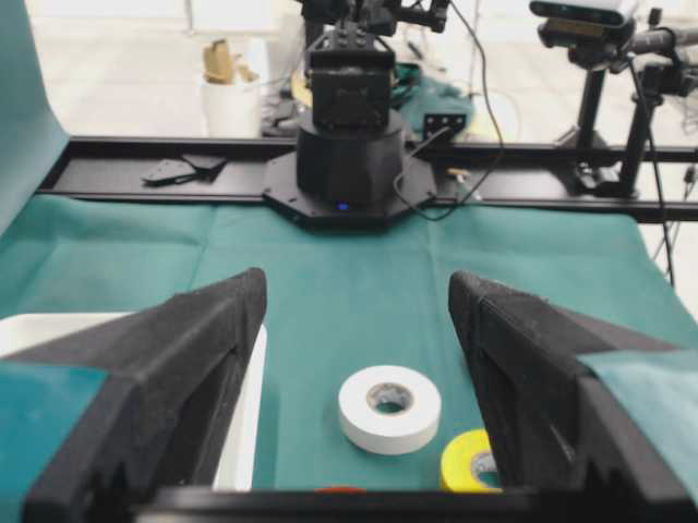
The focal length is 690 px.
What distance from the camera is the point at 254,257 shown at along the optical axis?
29.35 inches

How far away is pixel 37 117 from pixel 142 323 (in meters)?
0.933

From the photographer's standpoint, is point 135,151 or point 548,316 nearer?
point 548,316

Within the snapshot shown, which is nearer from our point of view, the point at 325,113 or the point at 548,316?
the point at 548,316

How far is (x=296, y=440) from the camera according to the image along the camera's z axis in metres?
0.516

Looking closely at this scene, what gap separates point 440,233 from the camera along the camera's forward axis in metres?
0.800

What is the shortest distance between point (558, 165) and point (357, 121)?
12.63 inches

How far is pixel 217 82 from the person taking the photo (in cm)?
324.0

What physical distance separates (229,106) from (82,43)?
2.249 meters

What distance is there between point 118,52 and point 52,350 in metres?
4.927

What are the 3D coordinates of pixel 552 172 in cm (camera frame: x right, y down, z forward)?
(29.5, -11.5, 95.3)

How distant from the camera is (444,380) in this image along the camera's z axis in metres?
0.576

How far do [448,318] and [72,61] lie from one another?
4.415m

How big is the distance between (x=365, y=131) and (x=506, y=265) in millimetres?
236

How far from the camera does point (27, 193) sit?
0.862 m

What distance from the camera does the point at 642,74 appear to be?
0.827 meters

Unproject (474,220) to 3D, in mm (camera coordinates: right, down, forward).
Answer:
(163, -43, 827)

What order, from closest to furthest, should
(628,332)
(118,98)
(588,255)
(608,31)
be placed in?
1. (628,332)
2. (608,31)
3. (588,255)
4. (118,98)

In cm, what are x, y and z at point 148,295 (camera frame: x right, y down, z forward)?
(-18.8, 3.9, 69.0)

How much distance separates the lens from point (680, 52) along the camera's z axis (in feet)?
2.607

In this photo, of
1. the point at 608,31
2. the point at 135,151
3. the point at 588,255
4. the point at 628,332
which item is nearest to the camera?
the point at 628,332

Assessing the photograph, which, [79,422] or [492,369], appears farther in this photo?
[492,369]

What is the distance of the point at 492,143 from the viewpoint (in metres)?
1.015
